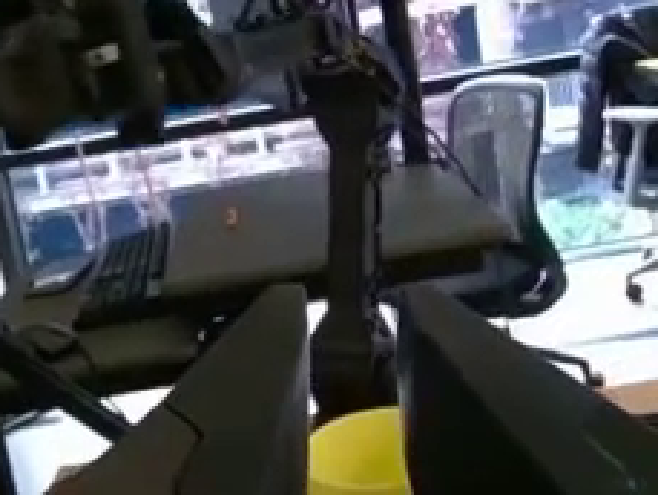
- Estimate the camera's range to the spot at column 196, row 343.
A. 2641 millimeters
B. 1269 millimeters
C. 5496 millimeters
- B. 1269 millimeters
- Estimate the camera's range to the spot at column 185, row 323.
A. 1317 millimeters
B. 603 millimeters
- A. 1317 millimeters
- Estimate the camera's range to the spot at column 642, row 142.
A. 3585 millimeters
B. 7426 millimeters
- A. 3585 millimeters
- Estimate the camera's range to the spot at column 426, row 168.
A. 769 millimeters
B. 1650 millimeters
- B. 1650 millimeters
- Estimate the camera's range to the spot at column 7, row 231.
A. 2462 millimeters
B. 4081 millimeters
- B. 4081 millimeters
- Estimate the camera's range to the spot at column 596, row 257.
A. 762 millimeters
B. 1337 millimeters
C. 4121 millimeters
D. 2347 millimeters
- C. 4121 millimeters
